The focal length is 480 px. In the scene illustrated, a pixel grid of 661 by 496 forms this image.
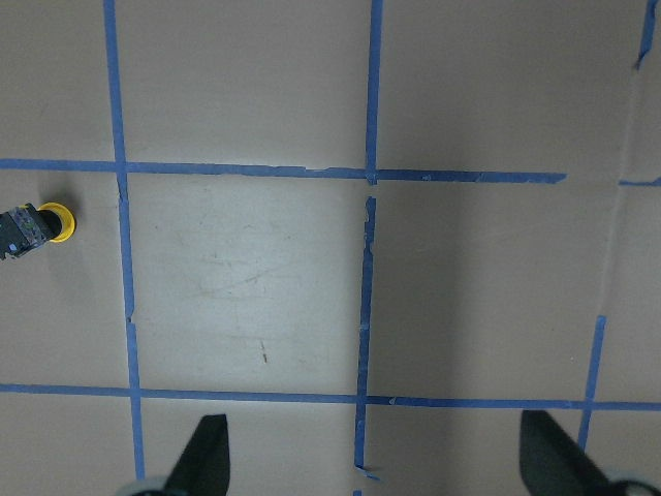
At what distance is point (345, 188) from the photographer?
0.46m

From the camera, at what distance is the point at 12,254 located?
1.336 feet

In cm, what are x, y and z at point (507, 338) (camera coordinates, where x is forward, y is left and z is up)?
(49.5, -18.0, -9.1)

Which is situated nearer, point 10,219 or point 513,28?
point 10,219

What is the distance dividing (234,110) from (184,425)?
337mm

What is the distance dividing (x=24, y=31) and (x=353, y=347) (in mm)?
432

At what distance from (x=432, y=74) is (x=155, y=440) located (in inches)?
18.74

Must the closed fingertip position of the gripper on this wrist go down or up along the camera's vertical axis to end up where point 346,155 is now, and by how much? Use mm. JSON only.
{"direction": "up", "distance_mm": 147}

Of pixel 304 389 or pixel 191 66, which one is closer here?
pixel 191 66

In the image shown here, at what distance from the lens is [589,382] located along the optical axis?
50.5 cm

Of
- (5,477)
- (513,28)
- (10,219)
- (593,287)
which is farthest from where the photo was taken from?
(5,477)

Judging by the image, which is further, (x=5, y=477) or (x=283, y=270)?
(x=5, y=477)

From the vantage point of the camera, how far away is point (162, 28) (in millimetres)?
433

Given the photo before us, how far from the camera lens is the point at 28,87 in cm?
44.5

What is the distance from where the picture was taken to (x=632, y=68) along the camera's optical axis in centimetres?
43.6

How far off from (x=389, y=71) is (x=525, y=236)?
20.5 centimetres

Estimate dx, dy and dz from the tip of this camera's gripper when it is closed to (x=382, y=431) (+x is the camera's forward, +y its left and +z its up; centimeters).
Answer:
(36.0, -4.1, -14.0)

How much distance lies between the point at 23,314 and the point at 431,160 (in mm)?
444

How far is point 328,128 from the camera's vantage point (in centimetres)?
45.1

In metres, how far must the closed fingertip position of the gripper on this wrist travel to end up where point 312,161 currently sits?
0.33

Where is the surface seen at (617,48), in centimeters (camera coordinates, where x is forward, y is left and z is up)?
(43.2, -25.7, 18.3)

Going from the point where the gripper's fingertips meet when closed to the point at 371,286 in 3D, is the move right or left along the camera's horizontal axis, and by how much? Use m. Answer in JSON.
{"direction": "right", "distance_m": 0.026}

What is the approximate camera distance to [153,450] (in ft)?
1.73

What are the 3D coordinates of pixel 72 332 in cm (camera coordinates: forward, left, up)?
(49.9, 27.2, -8.6)

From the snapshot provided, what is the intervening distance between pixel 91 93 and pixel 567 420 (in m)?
0.58

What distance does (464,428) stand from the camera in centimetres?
51.9

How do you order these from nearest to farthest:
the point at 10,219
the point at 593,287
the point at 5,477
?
the point at 10,219 → the point at 593,287 → the point at 5,477
